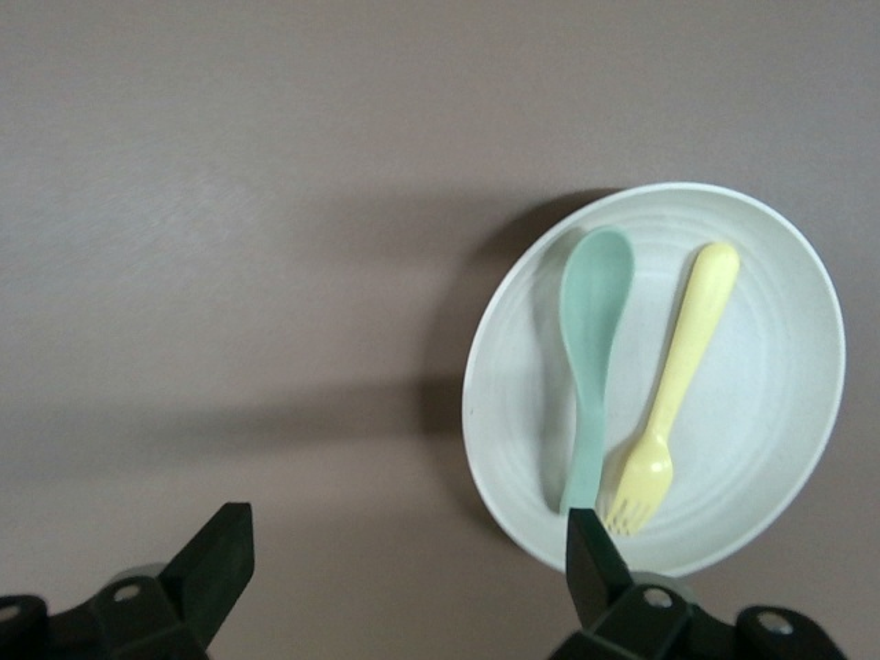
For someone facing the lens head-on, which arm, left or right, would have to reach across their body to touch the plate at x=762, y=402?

right

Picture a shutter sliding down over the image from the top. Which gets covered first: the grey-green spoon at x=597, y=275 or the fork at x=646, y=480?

the grey-green spoon

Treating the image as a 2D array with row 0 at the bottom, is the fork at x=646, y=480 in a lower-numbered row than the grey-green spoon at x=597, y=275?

yes

